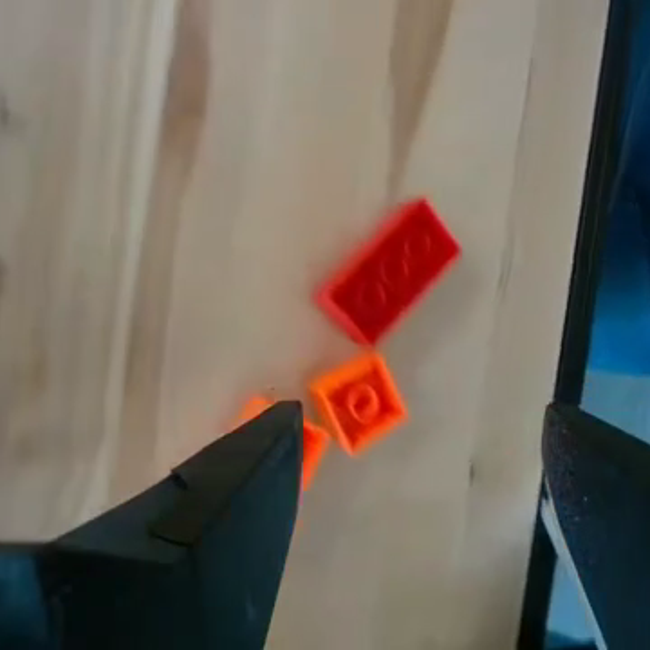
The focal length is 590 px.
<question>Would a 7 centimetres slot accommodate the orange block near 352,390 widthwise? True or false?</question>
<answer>True.</answer>
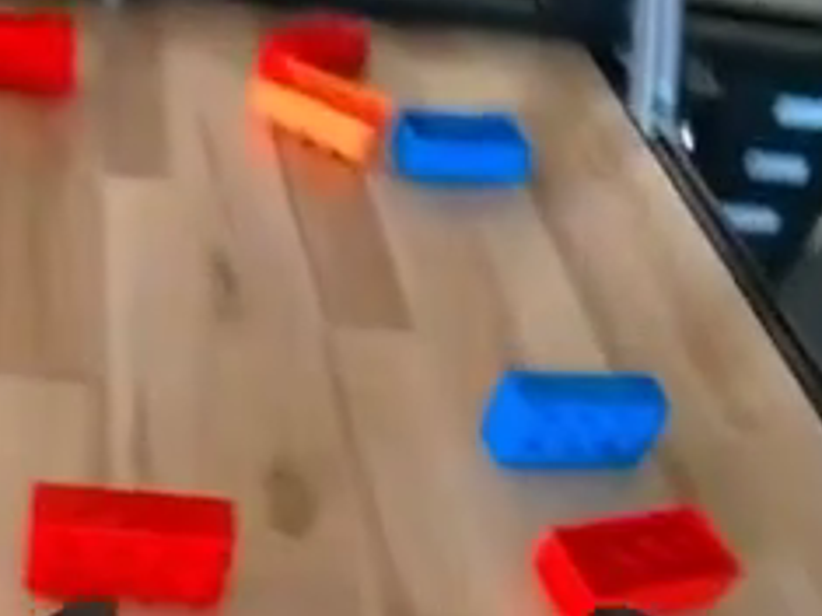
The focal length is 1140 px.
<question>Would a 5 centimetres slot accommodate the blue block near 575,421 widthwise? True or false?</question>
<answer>True.</answer>
